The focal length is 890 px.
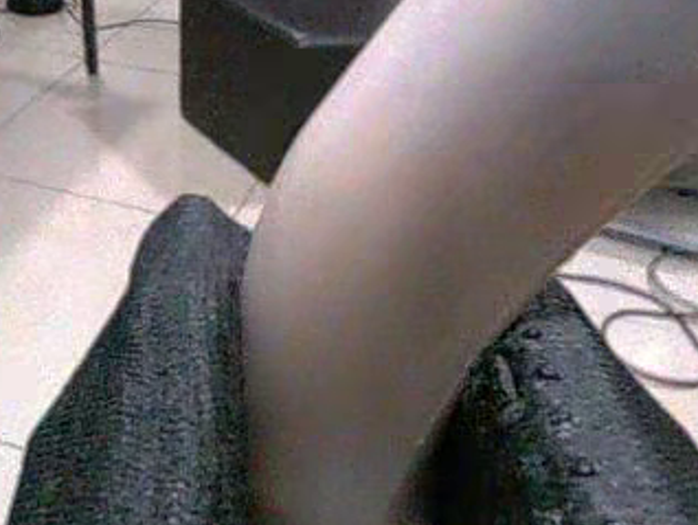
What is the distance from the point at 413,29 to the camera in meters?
0.064

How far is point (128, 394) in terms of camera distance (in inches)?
2.42

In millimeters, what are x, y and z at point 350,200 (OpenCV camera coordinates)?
(0, -5, 66)

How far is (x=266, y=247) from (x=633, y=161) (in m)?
0.029

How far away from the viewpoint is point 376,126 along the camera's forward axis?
6.5 cm

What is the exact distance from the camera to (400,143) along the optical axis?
63 millimetres

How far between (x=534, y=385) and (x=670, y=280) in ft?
4.543

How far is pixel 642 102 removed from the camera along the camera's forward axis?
0.201 feet

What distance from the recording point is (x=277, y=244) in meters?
0.072

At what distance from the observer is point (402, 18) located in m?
0.066

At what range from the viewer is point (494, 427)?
67mm

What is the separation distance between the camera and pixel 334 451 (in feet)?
0.240

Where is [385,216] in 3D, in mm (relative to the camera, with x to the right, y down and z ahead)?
(2, -3, 64)

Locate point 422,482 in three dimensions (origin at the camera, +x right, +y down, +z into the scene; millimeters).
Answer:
(6, 18, 77)
